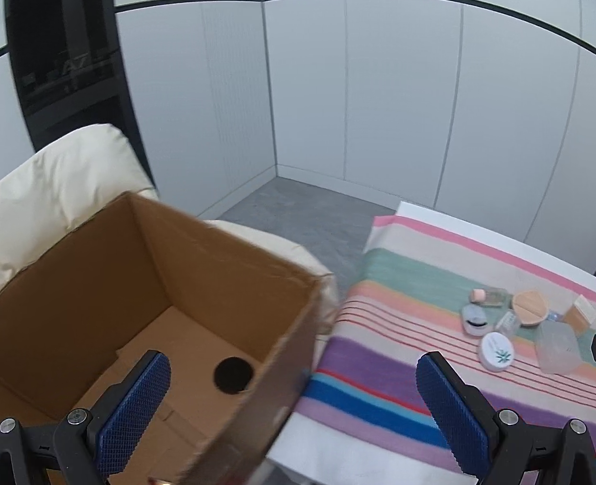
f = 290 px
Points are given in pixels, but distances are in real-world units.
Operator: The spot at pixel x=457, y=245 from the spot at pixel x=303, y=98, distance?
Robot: 110cm
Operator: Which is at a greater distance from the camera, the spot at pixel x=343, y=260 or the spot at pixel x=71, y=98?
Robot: the spot at pixel x=71, y=98
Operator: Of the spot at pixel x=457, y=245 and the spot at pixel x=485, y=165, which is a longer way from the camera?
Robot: the spot at pixel x=485, y=165
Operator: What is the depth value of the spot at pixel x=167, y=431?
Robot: 28cm
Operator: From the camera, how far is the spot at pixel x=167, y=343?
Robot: 39cm
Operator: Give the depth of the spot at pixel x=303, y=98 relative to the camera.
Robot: 130cm
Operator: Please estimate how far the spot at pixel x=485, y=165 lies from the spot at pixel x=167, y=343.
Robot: 122cm
